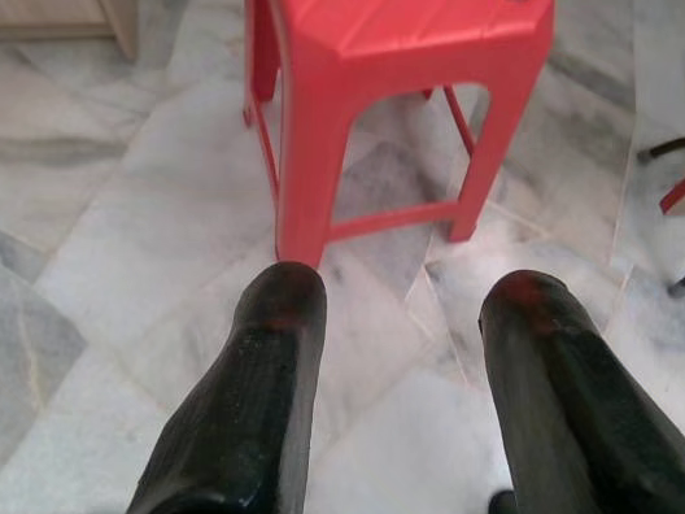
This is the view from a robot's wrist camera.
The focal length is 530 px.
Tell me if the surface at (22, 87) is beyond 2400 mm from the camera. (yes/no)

No.

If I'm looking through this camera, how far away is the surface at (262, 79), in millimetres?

842 mm.

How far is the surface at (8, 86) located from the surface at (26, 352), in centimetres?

47.5 cm.

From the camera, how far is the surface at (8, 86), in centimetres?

94.4 cm.

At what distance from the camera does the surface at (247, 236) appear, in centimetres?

87.5 cm.

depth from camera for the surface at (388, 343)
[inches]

32.4 in.

